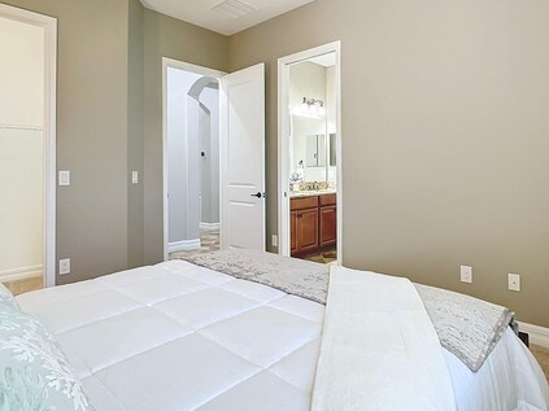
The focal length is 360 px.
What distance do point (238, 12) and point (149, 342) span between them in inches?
139

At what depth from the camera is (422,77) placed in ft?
9.03

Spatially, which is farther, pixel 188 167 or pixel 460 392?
pixel 188 167

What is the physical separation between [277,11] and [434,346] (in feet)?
11.8

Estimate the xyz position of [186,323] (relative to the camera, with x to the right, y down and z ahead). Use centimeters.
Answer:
(-30, 39, 124)

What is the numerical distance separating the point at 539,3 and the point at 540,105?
67 centimetres

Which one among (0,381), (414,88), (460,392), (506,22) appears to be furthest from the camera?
(414,88)

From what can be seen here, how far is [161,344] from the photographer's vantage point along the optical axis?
3.59ft

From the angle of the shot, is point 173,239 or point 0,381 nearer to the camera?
point 0,381

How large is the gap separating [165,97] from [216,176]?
2.99m

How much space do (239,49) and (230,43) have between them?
21 centimetres

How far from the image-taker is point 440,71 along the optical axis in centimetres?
265

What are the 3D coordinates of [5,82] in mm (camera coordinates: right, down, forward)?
(-2850, -1322, 3729)

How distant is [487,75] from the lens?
2.43m

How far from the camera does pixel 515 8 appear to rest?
2.28m

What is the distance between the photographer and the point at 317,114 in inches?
226

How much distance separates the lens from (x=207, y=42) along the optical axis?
4092 millimetres

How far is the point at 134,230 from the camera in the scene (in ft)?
11.4

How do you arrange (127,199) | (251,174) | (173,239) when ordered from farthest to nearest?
(173,239) → (251,174) → (127,199)

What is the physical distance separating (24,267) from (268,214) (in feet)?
8.92

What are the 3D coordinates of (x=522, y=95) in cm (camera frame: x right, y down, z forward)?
(166, -74, 230)

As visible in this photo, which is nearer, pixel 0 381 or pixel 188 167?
pixel 0 381

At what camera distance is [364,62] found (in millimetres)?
3084
